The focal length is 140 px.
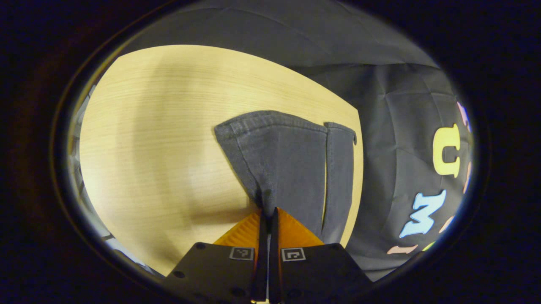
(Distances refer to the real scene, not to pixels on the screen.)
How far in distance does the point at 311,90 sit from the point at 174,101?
0.966ft

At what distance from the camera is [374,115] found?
2.112 feet

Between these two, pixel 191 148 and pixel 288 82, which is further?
pixel 288 82

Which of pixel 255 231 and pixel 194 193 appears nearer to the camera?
pixel 255 231

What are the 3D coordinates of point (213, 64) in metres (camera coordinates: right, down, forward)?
(-0.088, -0.160, 0.151)

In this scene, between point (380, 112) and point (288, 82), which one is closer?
point (288, 82)

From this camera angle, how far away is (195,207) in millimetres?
138

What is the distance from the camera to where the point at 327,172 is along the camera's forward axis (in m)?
0.303

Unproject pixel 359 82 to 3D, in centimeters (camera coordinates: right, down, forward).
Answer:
(65.2, -60.2, 68.5)

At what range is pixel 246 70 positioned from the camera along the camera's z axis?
18.6 centimetres

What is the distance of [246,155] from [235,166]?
2.3 cm

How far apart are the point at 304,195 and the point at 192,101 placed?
0.259 meters

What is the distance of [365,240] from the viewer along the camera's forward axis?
2.112 feet

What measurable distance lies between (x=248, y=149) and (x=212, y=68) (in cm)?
15.7

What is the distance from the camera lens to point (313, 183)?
0.263 metres

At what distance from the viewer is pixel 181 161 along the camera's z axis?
0.136 meters

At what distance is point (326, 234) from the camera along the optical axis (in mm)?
299
